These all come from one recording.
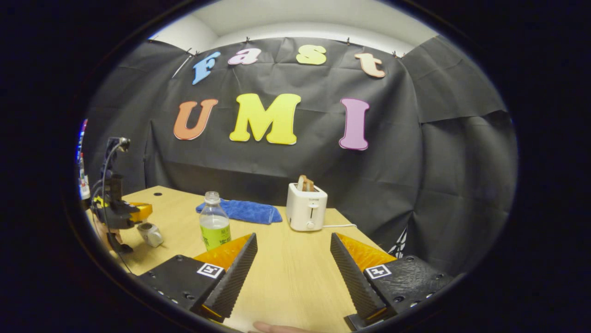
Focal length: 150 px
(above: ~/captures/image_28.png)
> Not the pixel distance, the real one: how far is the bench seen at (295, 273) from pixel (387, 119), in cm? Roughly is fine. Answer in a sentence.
I'd say 82cm.
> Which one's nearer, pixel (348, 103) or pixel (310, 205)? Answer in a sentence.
The closer one is pixel (310, 205).
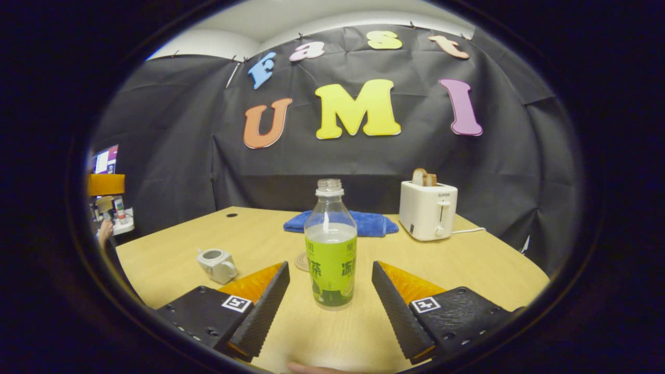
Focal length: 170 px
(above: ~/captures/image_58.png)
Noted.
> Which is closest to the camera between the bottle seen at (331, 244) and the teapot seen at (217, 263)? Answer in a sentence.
That would be the bottle.
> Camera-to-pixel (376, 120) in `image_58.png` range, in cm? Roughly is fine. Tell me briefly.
59cm, roughly.
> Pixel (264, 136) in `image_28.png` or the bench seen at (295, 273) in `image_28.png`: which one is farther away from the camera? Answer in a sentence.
Pixel (264, 136) in `image_28.png` sits farther back.
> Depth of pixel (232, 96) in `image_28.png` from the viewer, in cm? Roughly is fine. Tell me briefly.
Around 72cm.
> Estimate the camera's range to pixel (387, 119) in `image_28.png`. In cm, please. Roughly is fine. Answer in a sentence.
It's roughly 61cm from the lens.
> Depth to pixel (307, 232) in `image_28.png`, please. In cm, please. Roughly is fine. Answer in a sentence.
The depth is 52cm.
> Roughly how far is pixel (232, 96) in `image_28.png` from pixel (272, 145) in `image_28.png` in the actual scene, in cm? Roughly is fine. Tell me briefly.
About 45cm, straight-line.
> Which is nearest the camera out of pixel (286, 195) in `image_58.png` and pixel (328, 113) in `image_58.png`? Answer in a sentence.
Pixel (328, 113) in `image_58.png` is the nearer one.
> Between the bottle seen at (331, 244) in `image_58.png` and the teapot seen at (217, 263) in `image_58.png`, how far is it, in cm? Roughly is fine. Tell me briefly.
~20cm
